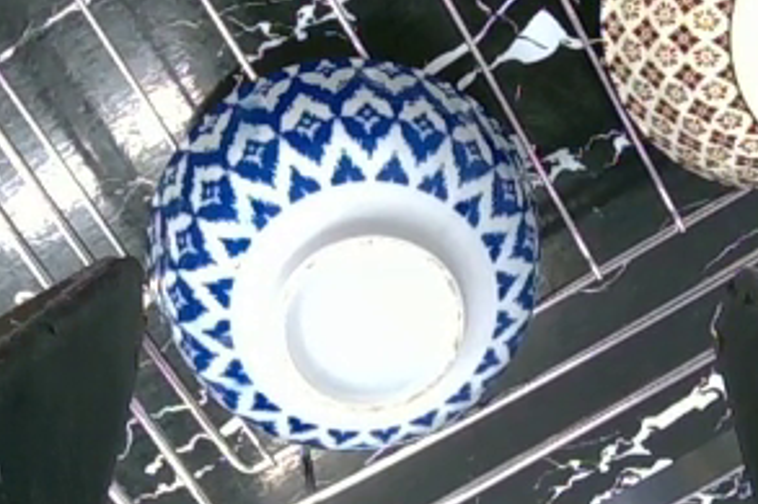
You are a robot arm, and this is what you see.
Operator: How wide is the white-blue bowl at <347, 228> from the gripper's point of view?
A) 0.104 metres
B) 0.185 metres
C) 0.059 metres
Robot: A
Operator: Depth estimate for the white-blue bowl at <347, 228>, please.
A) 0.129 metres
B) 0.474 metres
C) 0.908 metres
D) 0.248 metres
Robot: D
